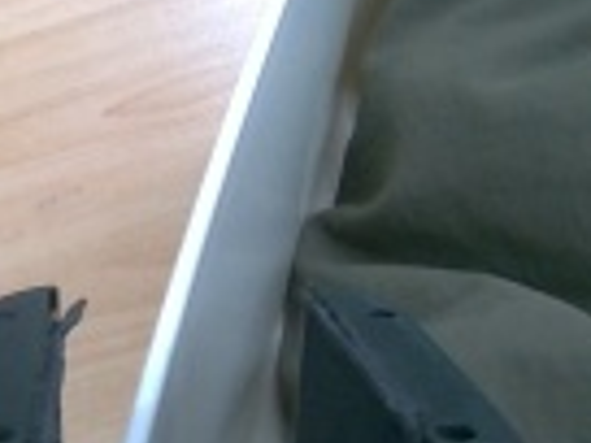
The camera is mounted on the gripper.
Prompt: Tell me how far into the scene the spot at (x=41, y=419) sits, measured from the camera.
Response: 3.0 in

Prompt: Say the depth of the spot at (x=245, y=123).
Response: 5.8 in

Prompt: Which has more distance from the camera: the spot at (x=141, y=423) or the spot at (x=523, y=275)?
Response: The spot at (x=523, y=275)

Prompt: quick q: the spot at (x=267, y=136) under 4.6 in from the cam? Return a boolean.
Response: False

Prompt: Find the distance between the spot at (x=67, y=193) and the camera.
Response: 10.5 in

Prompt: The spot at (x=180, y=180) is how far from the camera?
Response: 10.8 in

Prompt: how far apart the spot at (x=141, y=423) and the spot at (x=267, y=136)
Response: 3.5 in

